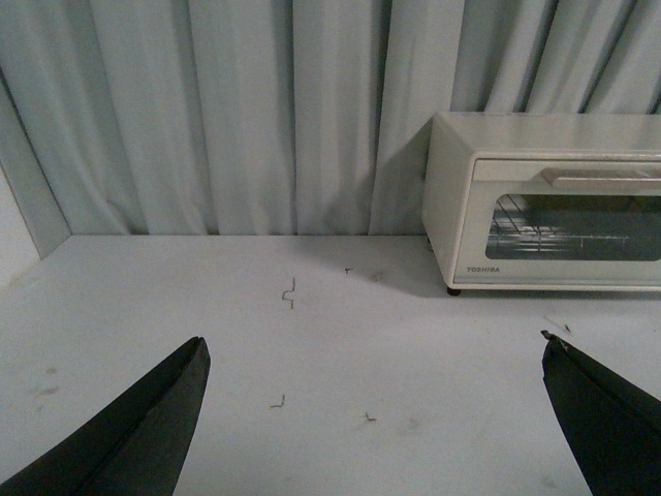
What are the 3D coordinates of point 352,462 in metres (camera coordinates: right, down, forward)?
(0.019, 0.174, 0.343)

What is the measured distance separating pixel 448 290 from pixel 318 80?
0.326m

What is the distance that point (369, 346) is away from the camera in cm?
46.4

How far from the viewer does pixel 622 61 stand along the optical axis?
53.0 centimetres

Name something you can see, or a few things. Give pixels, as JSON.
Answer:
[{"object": "oven", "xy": [547, 200]}]

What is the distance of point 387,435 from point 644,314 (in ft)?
1.251

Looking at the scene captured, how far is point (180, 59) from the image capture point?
1.720ft

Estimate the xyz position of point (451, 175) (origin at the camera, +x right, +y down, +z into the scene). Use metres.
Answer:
(0.143, -0.093, 0.484)

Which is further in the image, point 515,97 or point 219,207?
point 219,207

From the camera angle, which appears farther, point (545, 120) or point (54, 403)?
point (545, 120)

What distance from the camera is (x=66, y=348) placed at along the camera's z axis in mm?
462

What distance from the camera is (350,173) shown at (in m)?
0.614

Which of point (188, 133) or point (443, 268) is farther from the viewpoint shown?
point (188, 133)

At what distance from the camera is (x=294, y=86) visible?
1.771 ft

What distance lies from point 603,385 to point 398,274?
507 millimetres

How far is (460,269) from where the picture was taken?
1.620 ft

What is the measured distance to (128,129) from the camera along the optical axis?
55.9 centimetres

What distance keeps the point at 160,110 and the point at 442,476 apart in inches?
21.08
